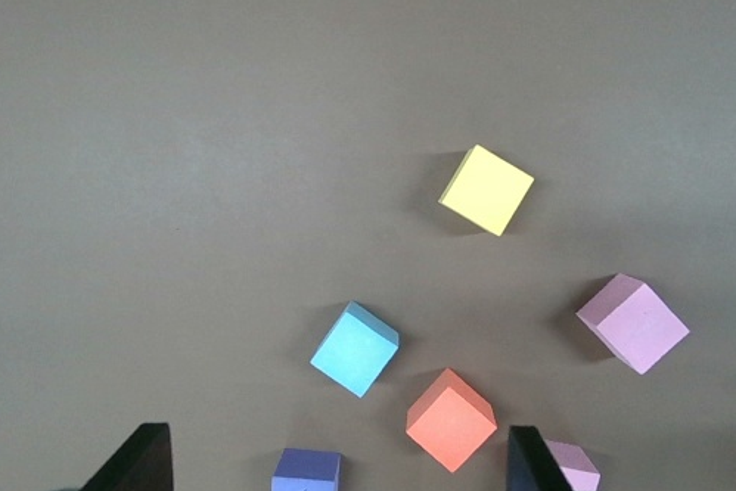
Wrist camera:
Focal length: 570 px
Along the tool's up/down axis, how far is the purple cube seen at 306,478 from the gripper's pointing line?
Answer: 0.199 metres down
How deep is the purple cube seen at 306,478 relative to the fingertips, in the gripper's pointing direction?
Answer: 0.370 metres
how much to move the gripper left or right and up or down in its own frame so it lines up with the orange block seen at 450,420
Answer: 0.081 metres to the right; 0.137 metres down
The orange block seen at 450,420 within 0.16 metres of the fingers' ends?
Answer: Nope
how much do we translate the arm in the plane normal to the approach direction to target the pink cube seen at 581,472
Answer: 0.204 metres to the right; 0.186 metres down
